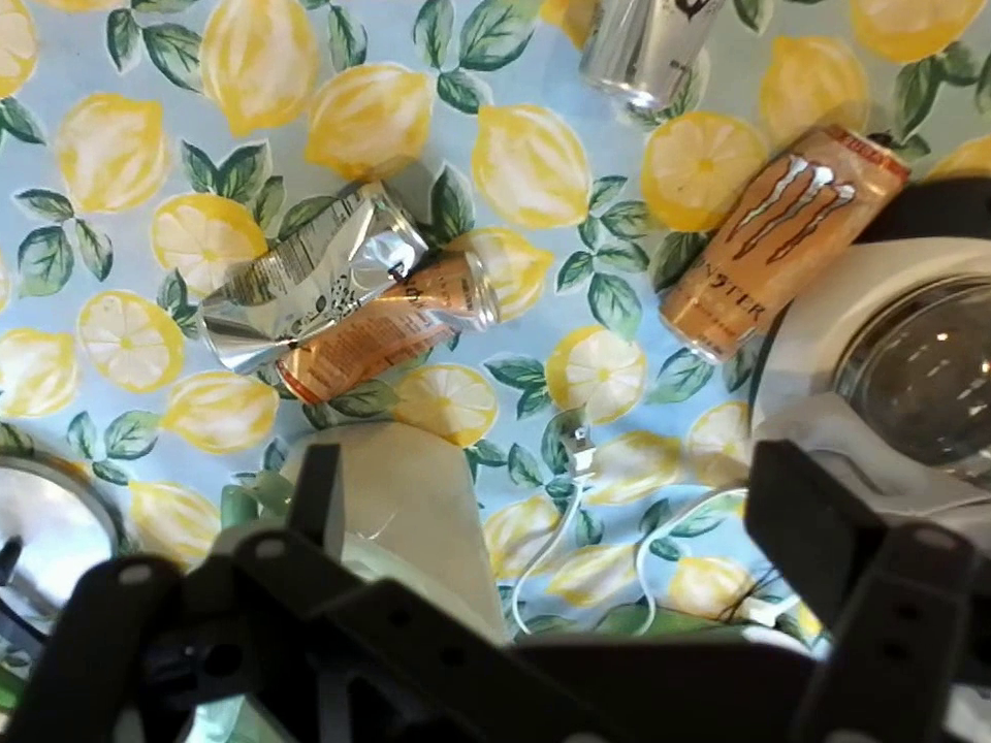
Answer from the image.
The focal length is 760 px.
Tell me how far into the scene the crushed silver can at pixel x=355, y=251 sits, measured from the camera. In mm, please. 447 mm from the camera.
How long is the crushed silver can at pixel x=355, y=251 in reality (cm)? Around 14.6 cm, longest side.
